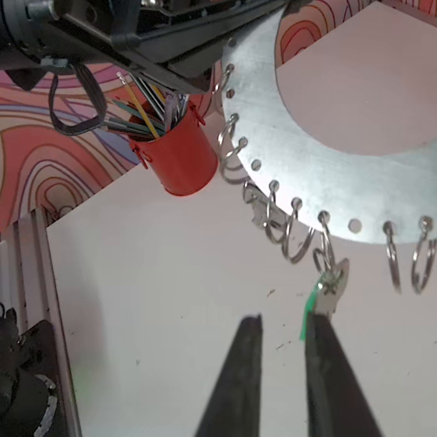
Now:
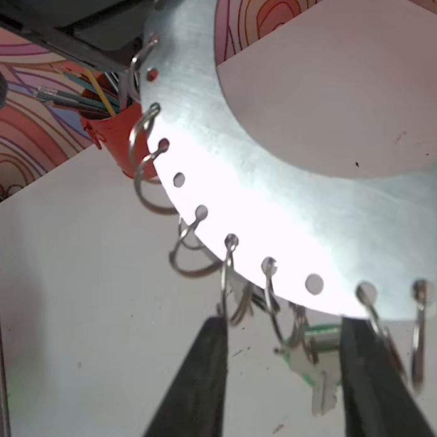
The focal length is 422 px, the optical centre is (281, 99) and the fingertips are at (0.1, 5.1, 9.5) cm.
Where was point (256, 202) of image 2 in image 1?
[312, 176]
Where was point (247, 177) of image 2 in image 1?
[305, 159]
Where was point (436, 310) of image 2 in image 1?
[434, 234]
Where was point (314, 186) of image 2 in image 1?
[352, 162]
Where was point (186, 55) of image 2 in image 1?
[254, 78]
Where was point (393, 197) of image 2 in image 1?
[406, 166]
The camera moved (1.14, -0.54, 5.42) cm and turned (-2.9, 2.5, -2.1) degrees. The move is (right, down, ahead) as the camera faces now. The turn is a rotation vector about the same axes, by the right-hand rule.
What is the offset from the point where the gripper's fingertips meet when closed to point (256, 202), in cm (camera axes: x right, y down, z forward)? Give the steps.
Same point in image 1: (312, 176)
Lens distortion: small
Without the rotation = (312, 176) rotated by (2.9, -2.5, 2.1) degrees = (291, 155)
Shift in y = 155 − 202 = -47 px
Pixels from centre = 155 − 99 = 56 px
Depth = (focal length × move down − pixels from centre × move ahead) ÷ shift = (422 × (-0.54) − 56 × 5.42) ÷ (-47) = (-227.88 − 303.52) ÷ (-47) = -531.4 ÷ (-47) = 11.3 cm
Right of the camera ≈ -0.7 cm
Down from the camera ≈ 2.6 cm
Offset = (right, down, depth) − fingertips = (-0.7, 2.6, 11.3) − (0.1, 5.1, 9.5) = (-0.8, -2.5, 1.8) cm
Between the fingers? no
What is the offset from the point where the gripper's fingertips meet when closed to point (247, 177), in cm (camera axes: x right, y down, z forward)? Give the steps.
Same point in image 1: (305, 159)
Lens distortion: small
Without the rotation = (305, 159) rotated by (2.9, -2.5, 2.1) degrees = (285, 138)
Shift in y = 138 − 177 = -39 px
Pixels from centre = 138 − 99 = 39 px
Depth = (focal length × move down − pixels from centre × move ahead) ÷ shift = (422 × (-0.54) − 39 × 5.42) ÷ (-39) = (-227.88 − 211.38) ÷ (-39) = -439.26 ÷ (-39) = 11.3 cm
Right of the camera ≈ -0.9 cm
Down from the camera ≈ 1.9 cm
Offset = (right, down, depth) − fingertips = (-0.9, 1.9, 11.3) − (0.1, 5.1, 9.5) = (-1.0, -3.2, 1.8) cm
Between the fingers? no
